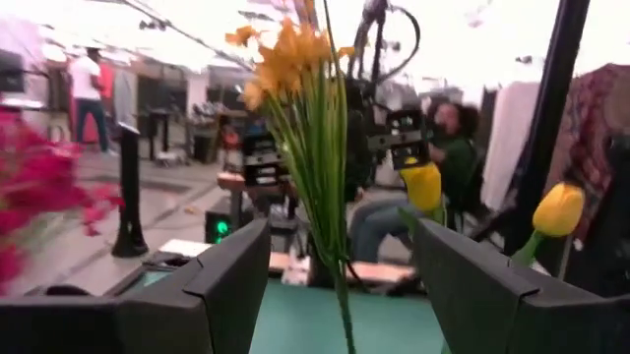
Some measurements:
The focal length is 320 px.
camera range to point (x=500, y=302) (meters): 0.064
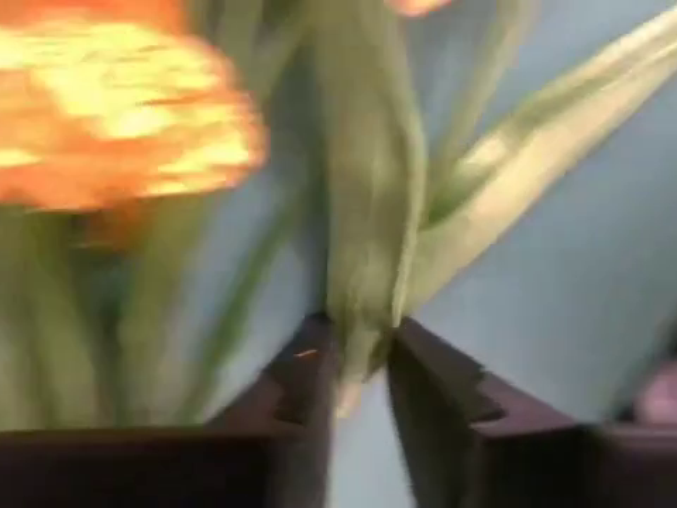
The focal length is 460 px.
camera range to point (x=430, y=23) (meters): 0.084
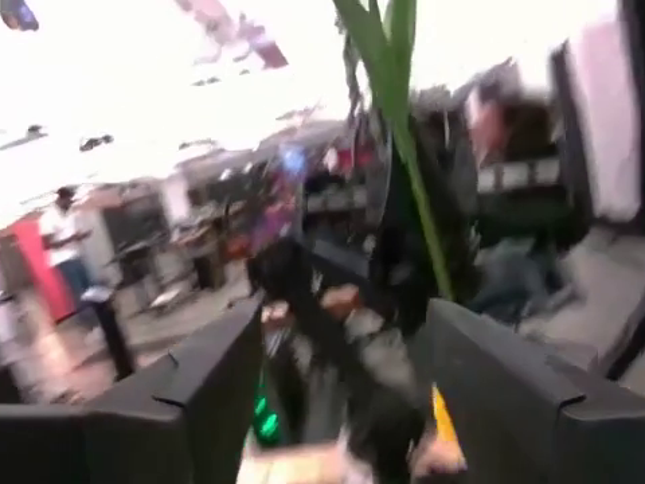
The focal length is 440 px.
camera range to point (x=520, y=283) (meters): 2.026
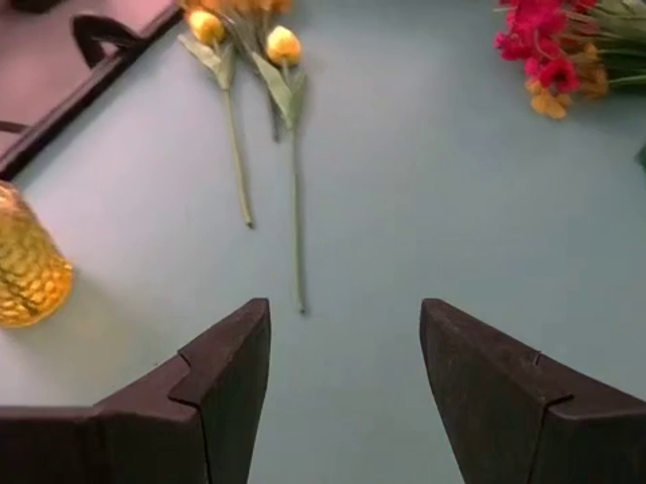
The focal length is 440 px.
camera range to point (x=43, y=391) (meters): 0.254
